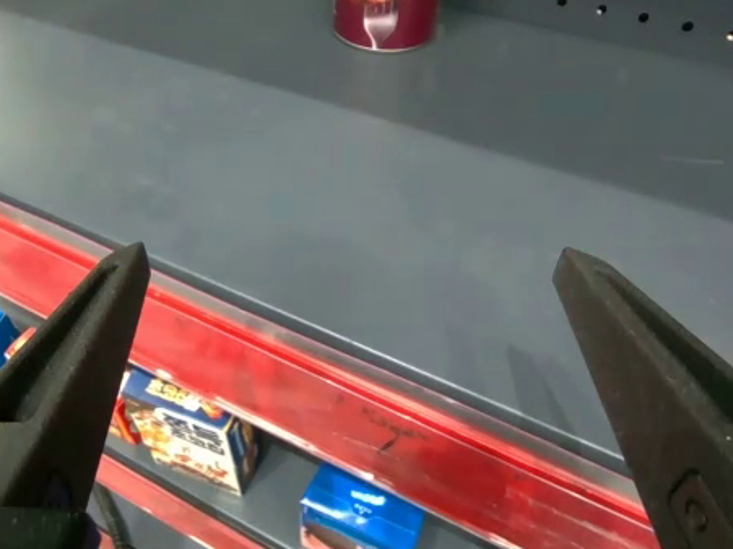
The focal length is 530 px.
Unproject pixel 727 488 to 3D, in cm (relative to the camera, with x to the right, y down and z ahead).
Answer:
(4.8, 2.9, 7.5)

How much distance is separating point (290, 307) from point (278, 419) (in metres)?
0.042

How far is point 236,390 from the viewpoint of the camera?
197mm

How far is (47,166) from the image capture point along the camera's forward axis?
22.5 cm

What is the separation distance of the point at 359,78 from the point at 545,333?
17.1 cm

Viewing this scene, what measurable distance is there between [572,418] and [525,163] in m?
0.127

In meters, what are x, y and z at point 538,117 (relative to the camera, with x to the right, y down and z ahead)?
(0.087, -0.080, 0.280)

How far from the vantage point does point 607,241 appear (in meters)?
0.228

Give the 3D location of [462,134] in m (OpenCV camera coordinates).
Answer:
(0.047, -0.069, 0.267)

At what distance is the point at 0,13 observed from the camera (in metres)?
0.304

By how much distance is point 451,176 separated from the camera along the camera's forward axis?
0.246 metres

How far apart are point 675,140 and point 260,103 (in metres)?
0.208

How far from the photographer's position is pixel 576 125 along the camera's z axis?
0.910 ft

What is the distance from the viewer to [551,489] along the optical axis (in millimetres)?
165

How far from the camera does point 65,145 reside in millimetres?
234

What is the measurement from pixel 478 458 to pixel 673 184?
168 mm

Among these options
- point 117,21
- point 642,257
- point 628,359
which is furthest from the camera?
point 117,21

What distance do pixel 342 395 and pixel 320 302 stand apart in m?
0.034

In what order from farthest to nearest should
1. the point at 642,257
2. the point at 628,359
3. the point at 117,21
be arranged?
the point at 117,21 → the point at 642,257 → the point at 628,359

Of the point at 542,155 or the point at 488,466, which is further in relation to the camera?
the point at 542,155

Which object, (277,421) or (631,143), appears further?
(631,143)

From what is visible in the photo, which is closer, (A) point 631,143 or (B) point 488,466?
(B) point 488,466

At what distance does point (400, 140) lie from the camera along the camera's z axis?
0.259 m
